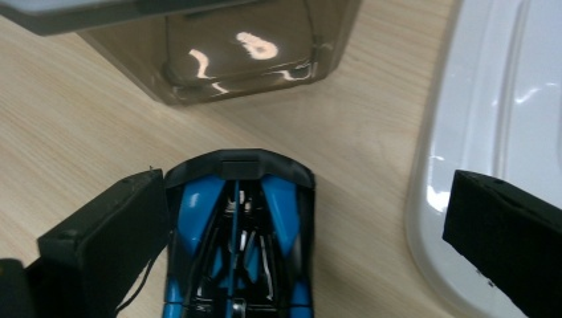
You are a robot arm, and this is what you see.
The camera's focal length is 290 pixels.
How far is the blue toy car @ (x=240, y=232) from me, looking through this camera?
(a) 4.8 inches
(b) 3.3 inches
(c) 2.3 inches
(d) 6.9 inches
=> (a) 4.8 inches
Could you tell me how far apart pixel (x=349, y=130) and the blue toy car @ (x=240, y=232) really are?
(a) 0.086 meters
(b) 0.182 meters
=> (a) 0.086 meters
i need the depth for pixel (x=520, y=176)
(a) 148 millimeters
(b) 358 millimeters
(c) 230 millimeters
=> (a) 148 millimeters
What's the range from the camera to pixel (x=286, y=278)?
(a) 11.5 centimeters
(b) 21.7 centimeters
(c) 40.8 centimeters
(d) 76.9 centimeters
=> (a) 11.5 centimeters
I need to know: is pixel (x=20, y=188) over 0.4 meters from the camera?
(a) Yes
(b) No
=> (b) No
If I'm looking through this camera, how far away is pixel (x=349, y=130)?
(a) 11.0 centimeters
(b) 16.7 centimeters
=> (b) 16.7 centimeters
